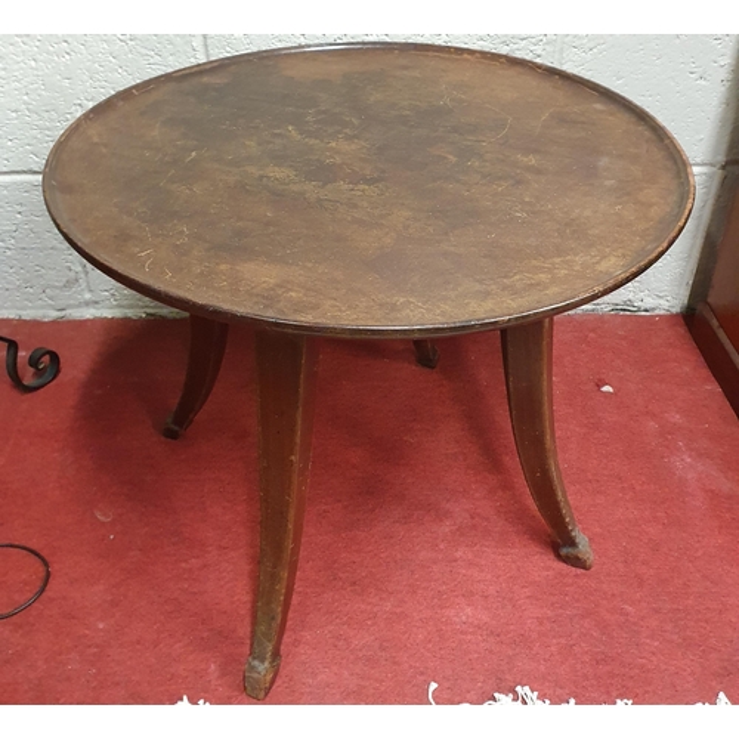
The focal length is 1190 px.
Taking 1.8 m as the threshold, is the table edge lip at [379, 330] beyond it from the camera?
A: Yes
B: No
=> B
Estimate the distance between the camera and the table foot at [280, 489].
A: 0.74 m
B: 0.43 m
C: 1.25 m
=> C
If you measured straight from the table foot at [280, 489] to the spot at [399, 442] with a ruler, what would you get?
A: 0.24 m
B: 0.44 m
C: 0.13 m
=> B
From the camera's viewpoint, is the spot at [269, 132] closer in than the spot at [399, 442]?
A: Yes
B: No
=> A
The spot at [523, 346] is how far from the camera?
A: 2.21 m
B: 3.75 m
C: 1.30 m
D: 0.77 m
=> C
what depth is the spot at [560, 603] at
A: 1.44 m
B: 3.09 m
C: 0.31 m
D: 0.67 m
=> A
